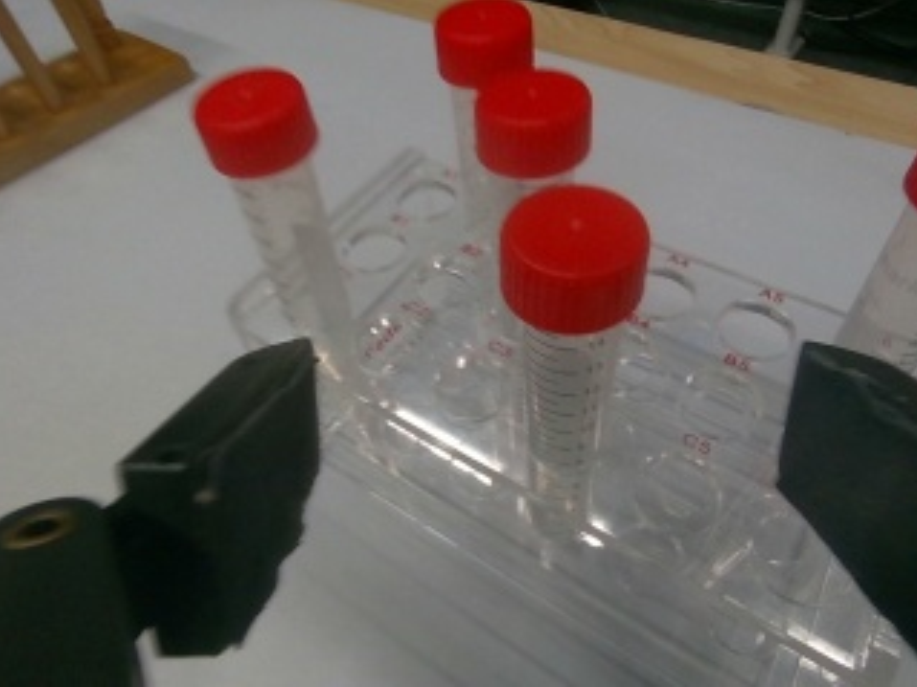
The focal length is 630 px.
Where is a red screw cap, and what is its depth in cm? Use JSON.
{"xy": [254, 119], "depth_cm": 10.8}
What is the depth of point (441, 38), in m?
0.13
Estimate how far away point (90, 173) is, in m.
0.32
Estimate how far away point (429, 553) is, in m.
0.19
